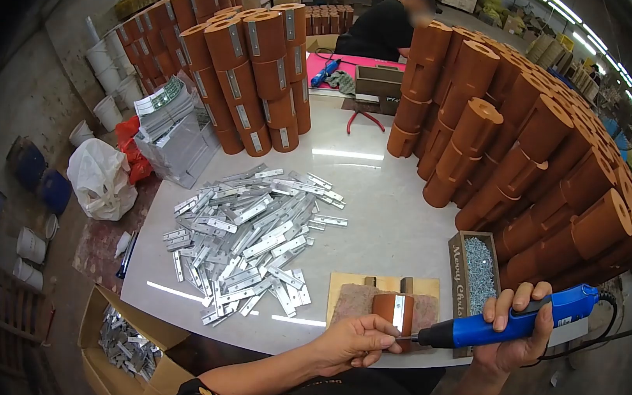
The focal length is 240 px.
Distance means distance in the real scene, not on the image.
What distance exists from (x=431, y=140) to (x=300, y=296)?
0.475 metres

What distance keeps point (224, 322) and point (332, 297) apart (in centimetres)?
24.4

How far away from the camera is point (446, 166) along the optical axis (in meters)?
0.480

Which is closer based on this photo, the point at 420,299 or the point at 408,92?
the point at 420,299

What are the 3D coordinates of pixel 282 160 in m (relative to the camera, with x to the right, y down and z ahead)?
(-0.096, -0.106, 0.680)

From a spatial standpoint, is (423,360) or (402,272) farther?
(402,272)

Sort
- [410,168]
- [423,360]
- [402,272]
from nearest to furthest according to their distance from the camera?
[423,360] < [402,272] < [410,168]

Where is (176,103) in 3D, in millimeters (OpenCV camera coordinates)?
(-342, -236, 487)

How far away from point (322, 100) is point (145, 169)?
26.24 inches

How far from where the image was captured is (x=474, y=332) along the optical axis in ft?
0.621

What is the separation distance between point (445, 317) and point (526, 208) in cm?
30.6

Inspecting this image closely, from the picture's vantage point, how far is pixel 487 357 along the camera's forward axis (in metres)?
0.180

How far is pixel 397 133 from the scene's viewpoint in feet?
2.016

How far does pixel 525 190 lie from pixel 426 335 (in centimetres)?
36.0

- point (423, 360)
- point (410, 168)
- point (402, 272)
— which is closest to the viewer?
point (423, 360)

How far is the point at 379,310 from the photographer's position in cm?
38.6

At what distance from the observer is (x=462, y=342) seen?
19.9 centimetres

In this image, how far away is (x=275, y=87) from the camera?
498mm

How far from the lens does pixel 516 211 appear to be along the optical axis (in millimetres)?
400

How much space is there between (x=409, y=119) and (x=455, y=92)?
0.520ft

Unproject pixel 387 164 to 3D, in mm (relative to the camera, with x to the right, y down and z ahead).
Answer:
(202, -97, 662)

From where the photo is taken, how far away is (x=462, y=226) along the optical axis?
514mm
